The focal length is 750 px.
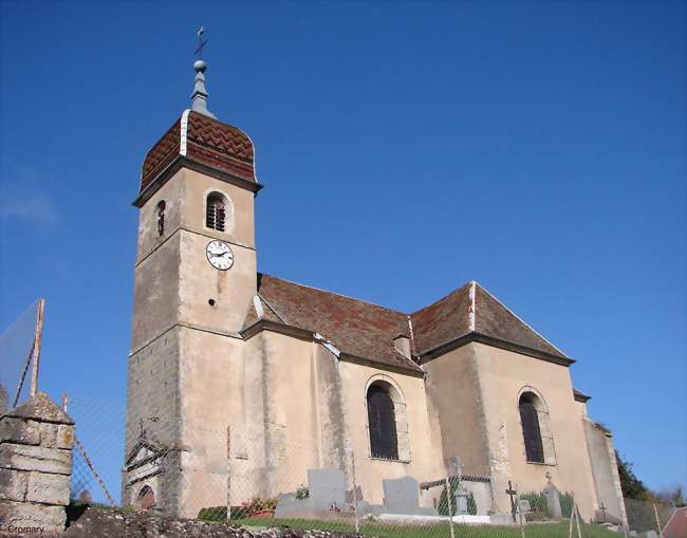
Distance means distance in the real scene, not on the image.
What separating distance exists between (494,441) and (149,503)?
10.8m

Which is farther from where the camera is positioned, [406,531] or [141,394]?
[141,394]

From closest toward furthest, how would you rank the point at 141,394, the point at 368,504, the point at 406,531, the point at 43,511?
the point at 43,511 < the point at 406,531 < the point at 368,504 < the point at 141,394

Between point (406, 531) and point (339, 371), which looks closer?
point (406, 531)

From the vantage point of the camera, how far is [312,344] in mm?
23953

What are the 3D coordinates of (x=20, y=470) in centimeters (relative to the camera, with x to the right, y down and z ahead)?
(-355, 222, 820)

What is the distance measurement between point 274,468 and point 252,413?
2.13m

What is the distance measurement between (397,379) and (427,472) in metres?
3.16

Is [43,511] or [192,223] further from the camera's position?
[192,223]

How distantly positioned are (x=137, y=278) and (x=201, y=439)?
7028mm

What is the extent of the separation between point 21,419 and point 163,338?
14.7 metres

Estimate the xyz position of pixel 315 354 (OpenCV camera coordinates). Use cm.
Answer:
(-89, 272, 2373)

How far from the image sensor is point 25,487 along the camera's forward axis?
26.8 ft

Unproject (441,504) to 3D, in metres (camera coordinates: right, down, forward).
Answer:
(2.91, 7.01, 22.19)

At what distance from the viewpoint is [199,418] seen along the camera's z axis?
21.7 meters

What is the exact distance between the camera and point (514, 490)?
22953 millimetres

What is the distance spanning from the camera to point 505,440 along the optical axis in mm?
24203

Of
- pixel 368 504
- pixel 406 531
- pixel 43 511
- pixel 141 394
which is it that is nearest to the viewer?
pixel 43 511

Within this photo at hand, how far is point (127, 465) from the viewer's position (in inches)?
881

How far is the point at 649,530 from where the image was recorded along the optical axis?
76.1ft

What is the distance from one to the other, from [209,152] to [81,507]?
724 inches

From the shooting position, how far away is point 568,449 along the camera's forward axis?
2630 cm

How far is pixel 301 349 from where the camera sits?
23719mm
